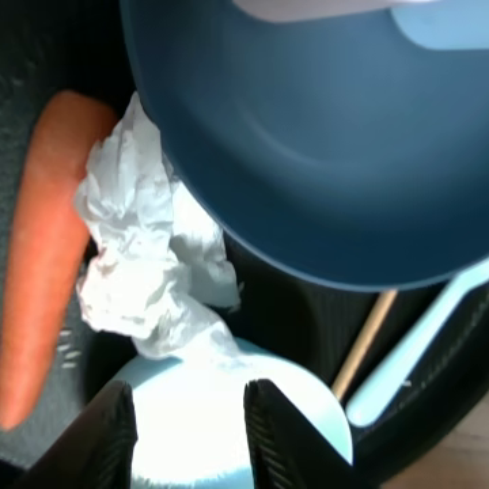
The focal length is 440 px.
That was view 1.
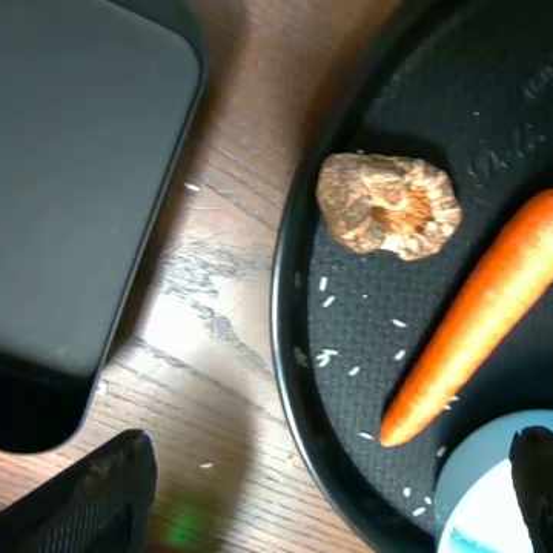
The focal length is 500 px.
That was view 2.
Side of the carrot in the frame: right.
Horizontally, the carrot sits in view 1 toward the left.
